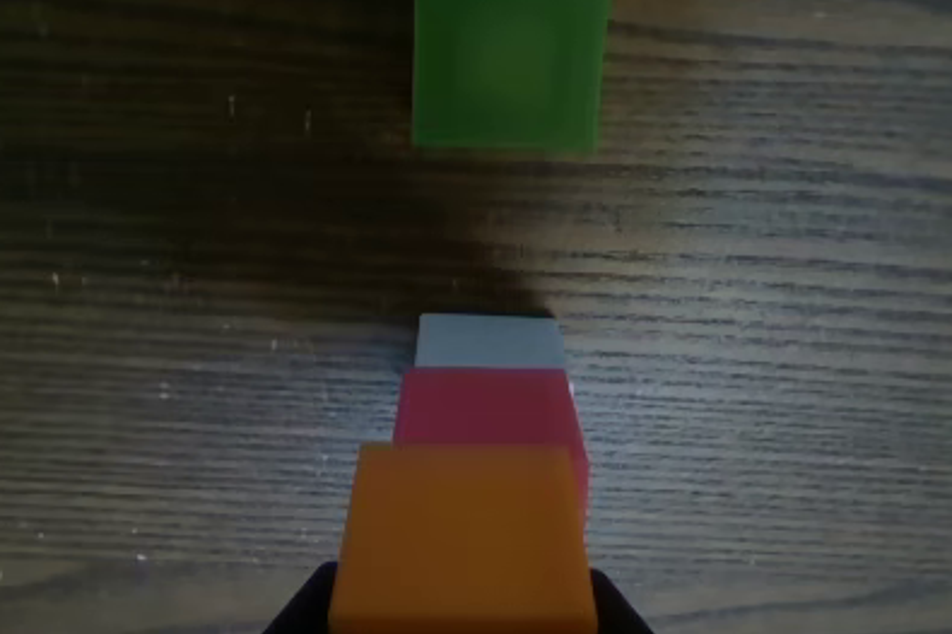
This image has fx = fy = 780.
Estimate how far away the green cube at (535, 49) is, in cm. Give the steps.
Physical size ≈ 2.6 cm
Endpoints: (414, 45), (602, 52)
Apparent size = √((602 - 414)² + (52 - 45)²) = 188 px
Depth = focal length · physical size / apparent size = 780 · 2.6 / 188 = 10.8 cm
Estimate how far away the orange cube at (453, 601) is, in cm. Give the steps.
Physical size ≈ 2.5 cm
Endpoints: (331, 601), (591, 601)
Apparent size = 591 - 331 = 260 px
Depth = focal length · physical size / apparent size = 780 · 2.5 / 260 = 7.5 cm
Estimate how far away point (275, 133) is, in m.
0.137
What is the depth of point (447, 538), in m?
0.081
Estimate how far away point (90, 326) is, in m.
0.151
